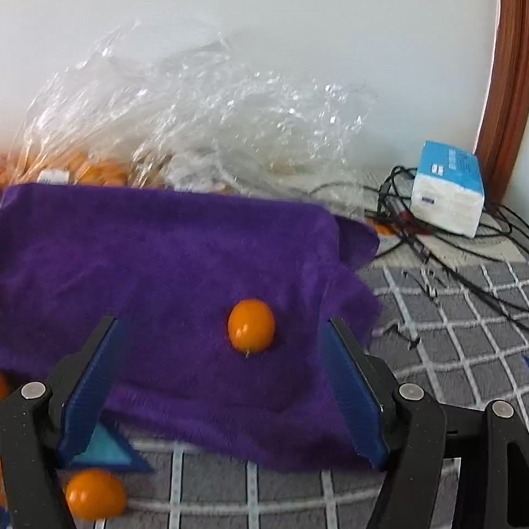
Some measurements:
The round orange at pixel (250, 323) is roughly three centimetres across.
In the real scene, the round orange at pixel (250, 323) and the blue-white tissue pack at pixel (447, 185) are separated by twenty-seven centimetres, point to point.
